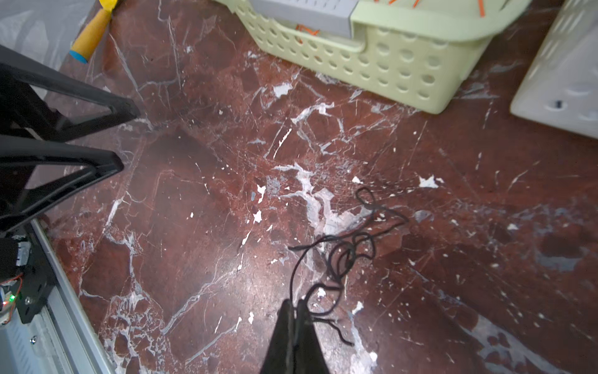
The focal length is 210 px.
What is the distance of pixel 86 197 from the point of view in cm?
31.6

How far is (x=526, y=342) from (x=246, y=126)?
25.7 cm

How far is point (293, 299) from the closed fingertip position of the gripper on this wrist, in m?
0.086

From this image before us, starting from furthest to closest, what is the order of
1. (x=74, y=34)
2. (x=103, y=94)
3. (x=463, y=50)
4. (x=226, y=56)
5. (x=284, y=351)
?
(x=74, y=34), (x=226, y=56), (x=103, y=94), (x=463, y=50), (x=284, y=351)

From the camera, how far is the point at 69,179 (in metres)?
0.131

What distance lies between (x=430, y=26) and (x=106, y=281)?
37.9cm

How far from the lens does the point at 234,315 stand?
0.622 ft

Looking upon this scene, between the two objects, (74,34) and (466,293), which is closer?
(466,293)

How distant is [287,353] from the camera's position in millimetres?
64

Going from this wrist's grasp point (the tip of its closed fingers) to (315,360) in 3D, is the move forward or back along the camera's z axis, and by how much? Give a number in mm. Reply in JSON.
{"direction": "back", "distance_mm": 33}

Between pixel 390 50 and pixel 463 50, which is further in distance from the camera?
pixel 390 50

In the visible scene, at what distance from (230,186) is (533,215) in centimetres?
23.1

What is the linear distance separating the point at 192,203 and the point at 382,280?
200mm

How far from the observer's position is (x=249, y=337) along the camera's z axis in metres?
0.180

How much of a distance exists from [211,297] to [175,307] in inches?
1.89

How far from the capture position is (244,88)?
0.784 feet

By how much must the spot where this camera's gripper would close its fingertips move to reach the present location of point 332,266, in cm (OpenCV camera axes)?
(3.3, 0.7, 7.3)

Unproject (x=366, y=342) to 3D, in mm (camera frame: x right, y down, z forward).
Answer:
(53, 101, 148)

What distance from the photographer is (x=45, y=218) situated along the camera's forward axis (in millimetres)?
351

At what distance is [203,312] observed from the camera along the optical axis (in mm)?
202

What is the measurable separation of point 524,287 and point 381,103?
0.482ft

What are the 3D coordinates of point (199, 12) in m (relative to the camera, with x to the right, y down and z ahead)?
(-0.131, -0.235, 0.300)

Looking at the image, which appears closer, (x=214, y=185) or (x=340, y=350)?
(x=340, y=350)

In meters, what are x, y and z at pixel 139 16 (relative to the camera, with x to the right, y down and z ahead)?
(-0.262, -0.278, 0.364)

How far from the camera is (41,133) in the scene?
0.157 metres

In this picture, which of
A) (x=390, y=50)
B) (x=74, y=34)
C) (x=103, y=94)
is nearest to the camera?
(x=390, y=50)

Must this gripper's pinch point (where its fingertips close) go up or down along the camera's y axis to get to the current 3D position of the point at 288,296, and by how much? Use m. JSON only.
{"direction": "down", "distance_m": 0.033}
